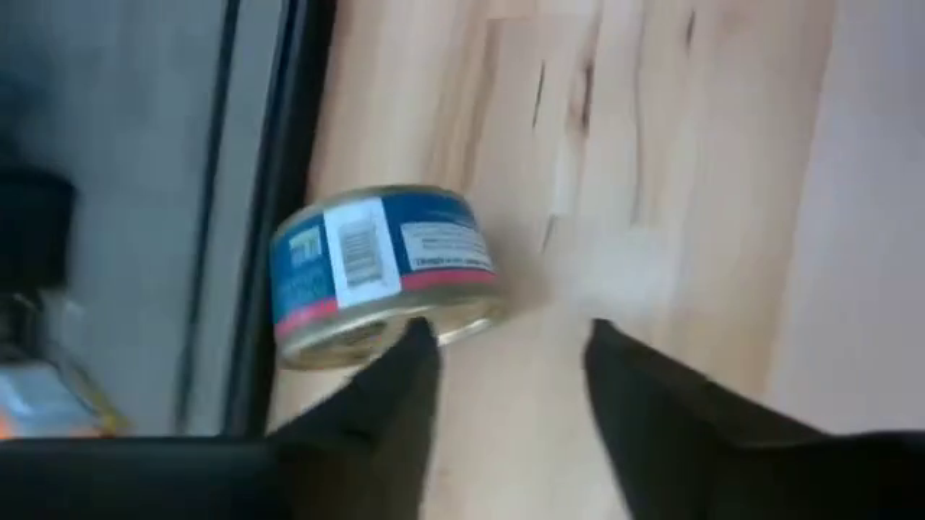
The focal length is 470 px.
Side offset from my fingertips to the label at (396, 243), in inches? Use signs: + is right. -1.2
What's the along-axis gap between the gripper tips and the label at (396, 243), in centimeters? 3.8
